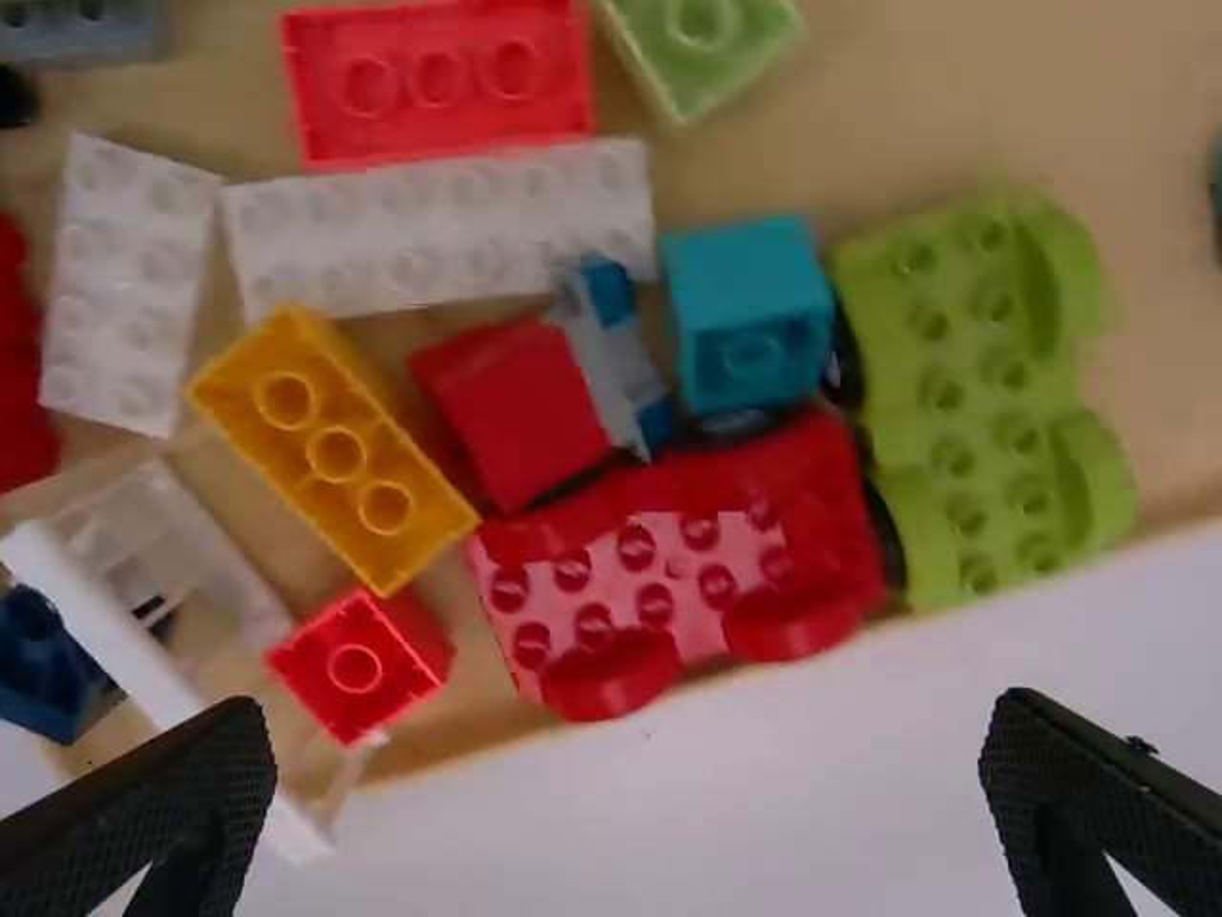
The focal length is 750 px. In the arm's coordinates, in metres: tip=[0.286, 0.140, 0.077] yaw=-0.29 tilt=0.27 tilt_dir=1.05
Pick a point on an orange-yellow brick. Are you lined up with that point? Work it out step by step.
Orange-yellow brick: pixel (335, 447)
Going straight down, the gripper lands at: (608, 544)
Gap right in the image ≈ -0.063 m
Gap up in the image ≈ 0.024 m
Image right, in the arm's axes = (cos(yaw), sin(yaw)) = (cos(-0.29), sin(-0.29)) = (0.958, -0.286)
Image up, in the arm's axes = (-sin(yaw), cos(yaw)) = (0.286, 0.958)
Move = gap right × image right + gap up × image up = -0.063 × (0.958, -0.286) + 0.024 × (0.286, 0.958) = (-0.053, 0.041) m
Target = tip + move = (0.286, 0.140) + (-0.053, 0.041) = (0.233, 0.181) m
Distance to move = √((-0.053)² + 0.041²) = 0.067 m
Lined up (within 0.02 m)? 0.067 ≥ 0.02, so no
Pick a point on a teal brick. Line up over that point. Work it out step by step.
Teal brick: pixel (745, 316)
Going straight down, the gripper lands at: (608, 544)
Gap right in the image ≈ 0.029 m
Gap up in the image ≈ 0.053 m
Image right, in the arm's axes = (cos(yaw), sin(yaw)) = (cos(-0.29), sin(-0.29)) = (0.958, -0.286)
Image up, in the arm's axes = (-sin(yaw), cos(yaw)) = (0.286, 0.958)
Move = gap right × image right + gap up × image up = 0.029 × (0.958, -0.286) + 0.053 × (0.286, 0.958) = (0.043, 0.042) m
Target = tip + move = (0.286, 0.140) + (0.043, 0.042) = (0.329, 0.182) m
Distance to move = √(0.043² + 0.042²) = 0.060 m
Lined up before the move (within 0.02 m)? 0.060 ≥ 0.02, so no
